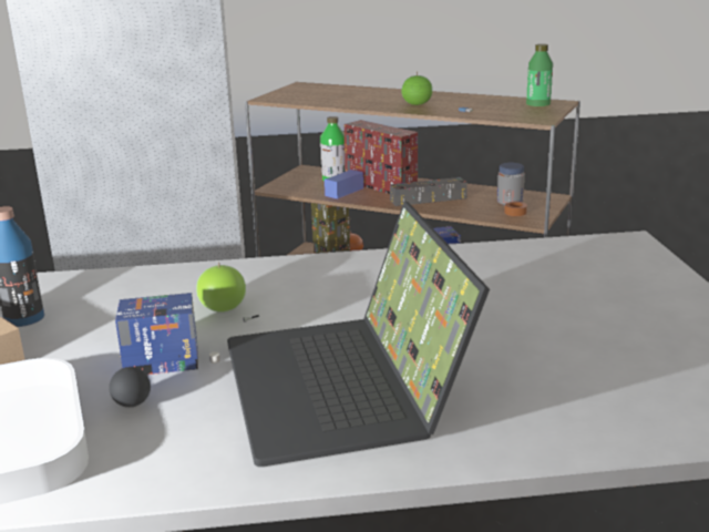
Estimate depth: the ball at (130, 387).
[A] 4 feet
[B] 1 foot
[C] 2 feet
[A] 4 feet

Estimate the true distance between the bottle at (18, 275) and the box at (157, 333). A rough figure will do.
1 foot

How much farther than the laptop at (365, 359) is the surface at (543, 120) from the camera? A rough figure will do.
2 feet

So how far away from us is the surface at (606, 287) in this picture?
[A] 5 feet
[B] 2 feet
[A] 5 feet

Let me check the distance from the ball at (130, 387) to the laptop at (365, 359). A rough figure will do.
1 foot

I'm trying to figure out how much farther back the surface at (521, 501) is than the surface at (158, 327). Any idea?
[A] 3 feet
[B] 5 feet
[A] 3 feet

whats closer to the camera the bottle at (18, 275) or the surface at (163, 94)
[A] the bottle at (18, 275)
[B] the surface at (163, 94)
[A] the bottle at (18, 275)

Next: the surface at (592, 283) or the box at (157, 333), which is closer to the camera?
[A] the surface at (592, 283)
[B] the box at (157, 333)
[B] the box at (157, 333)

